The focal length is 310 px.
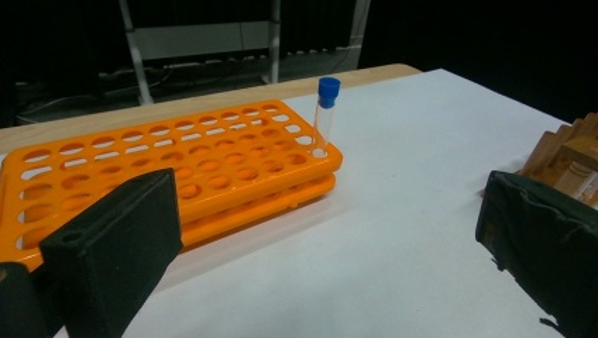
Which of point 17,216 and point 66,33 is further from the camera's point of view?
point 66,33

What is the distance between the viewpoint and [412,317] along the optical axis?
8.24 inches

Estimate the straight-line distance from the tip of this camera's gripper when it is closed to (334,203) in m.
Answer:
0.18

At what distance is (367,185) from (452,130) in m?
0.19

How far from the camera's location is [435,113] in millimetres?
461

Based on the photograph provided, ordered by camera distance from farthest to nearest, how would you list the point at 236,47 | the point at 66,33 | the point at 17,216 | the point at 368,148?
1. the point at 236,47
2. the point at 66,33
3. the point at 368,148
4. the point at 17,216

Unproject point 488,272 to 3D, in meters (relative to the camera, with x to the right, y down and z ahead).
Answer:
(0.152, 0.082, 0.244)

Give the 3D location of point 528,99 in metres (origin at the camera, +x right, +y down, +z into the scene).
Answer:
(0.688, -0.212, 0.912)

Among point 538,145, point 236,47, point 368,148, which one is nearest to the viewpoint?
point 538,145

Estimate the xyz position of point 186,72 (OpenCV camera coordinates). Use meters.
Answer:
(-0.746, -0.649, 2.030)

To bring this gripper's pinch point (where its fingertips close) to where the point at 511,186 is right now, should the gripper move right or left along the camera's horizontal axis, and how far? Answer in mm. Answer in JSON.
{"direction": "right", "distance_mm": 41}

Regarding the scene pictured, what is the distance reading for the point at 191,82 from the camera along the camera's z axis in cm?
191.3

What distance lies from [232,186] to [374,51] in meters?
1.48

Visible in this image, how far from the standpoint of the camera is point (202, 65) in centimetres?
213.3

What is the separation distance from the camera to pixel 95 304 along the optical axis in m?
0.06

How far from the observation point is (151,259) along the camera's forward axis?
0.239 ft

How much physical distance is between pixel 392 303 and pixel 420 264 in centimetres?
4.6

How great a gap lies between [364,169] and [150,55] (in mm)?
1570

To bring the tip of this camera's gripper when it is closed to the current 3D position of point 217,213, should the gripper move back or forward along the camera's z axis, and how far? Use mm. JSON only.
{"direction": "forward", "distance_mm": 119}

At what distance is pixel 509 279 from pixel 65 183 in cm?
34.4

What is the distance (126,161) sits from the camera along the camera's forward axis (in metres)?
0.24

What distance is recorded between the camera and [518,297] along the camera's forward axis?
22.8 centimetres

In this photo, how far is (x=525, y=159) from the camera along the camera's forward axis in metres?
0.38

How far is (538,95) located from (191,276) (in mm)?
1063

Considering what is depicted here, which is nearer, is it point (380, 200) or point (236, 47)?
point (380, 200)

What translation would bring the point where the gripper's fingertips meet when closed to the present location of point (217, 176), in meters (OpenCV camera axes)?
(-0.072, -0.002, 0.122)

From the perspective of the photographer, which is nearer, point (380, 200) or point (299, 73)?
point (380, 200)
